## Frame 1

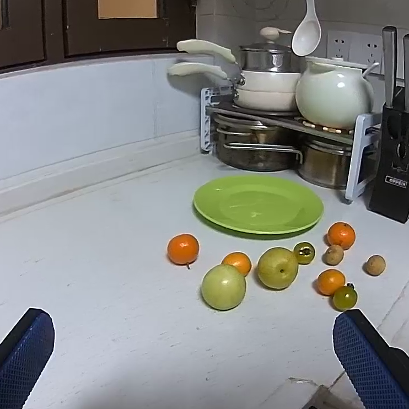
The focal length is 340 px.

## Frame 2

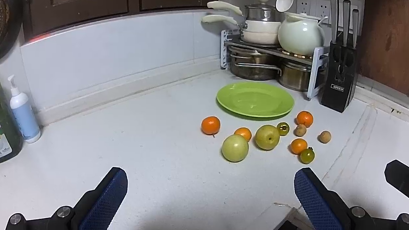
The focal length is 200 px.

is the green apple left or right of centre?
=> Right
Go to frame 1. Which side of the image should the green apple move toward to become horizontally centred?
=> Left
